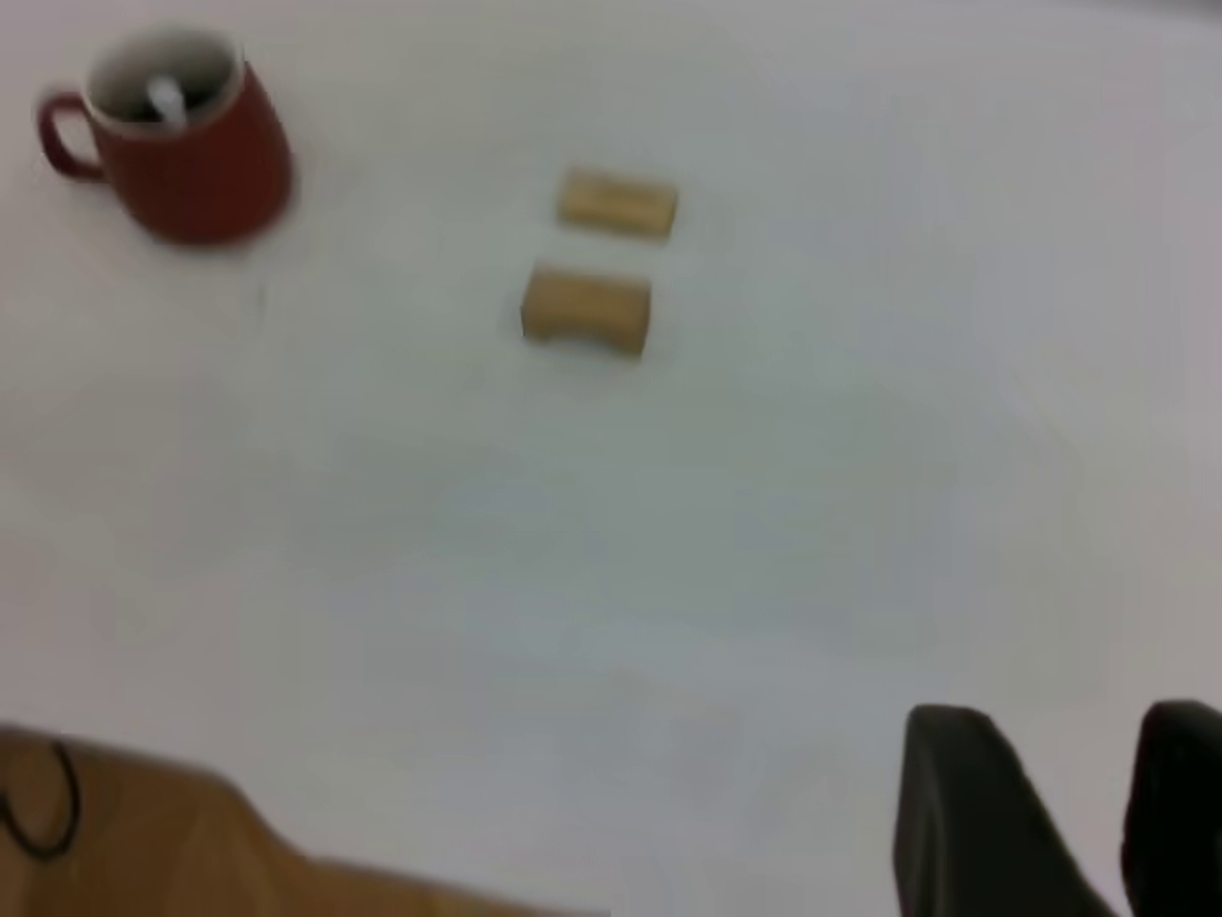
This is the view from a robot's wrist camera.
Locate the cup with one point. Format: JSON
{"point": [182, 169]}

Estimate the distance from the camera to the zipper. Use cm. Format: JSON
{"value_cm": null}

